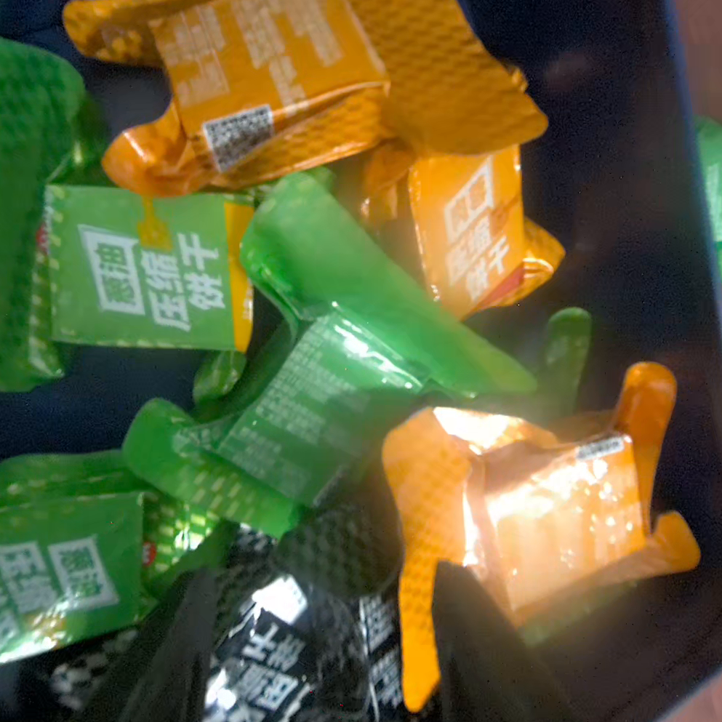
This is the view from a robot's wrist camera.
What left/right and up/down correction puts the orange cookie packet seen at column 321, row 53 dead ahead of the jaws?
0.1 inches to the left; 3.4 inches up
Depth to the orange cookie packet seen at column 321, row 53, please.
~4.1 inches
